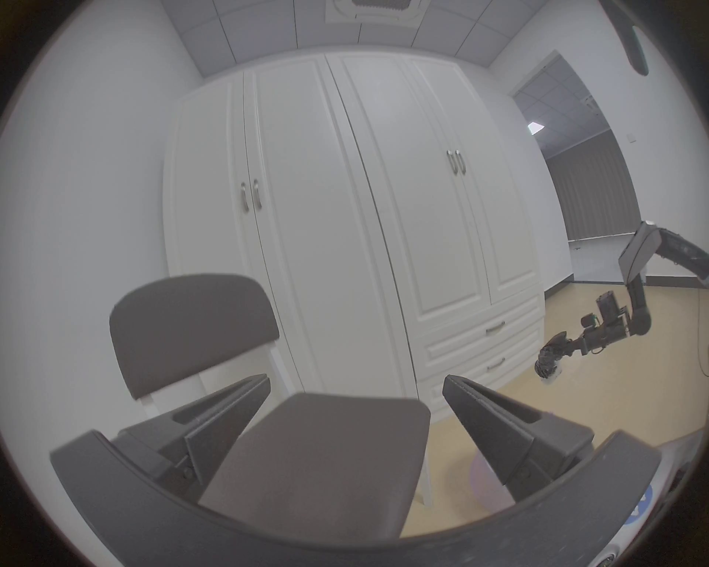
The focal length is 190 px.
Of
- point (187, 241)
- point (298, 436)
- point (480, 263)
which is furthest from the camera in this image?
point (480, 263)

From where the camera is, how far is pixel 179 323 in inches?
11.33

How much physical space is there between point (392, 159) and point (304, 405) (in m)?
0.821

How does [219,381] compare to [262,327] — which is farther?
[219,381]

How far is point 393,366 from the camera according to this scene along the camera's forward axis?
0.644 metres

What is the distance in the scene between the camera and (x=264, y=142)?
0.558 meters

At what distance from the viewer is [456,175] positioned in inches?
25.63

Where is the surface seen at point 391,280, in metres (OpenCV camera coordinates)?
(0.124, -0.012, 0.633)

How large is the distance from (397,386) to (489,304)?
19.57 inches

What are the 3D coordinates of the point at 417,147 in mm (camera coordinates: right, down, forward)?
(246, -531, 627)

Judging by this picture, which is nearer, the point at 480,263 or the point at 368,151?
the point at 368,151

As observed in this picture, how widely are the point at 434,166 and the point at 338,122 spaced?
1.328 ft

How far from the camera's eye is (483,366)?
27.49 inches

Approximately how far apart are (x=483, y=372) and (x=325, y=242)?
0.848 metres

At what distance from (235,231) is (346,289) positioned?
1.382 ft

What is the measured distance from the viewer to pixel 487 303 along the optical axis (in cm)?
68.5

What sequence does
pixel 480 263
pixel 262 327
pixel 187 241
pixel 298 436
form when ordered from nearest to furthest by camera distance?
pixel 298 436
pixel 262 327
pixel 187 241
pixel 480 263

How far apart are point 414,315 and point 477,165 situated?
2.324 ft

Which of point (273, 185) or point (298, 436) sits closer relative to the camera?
point (298, 436)

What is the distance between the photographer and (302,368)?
607mm

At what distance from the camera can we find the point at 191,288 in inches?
13.11

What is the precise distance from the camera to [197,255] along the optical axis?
0.549 m

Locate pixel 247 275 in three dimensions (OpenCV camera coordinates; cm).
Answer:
(-34.7, -2.9, 57.5)
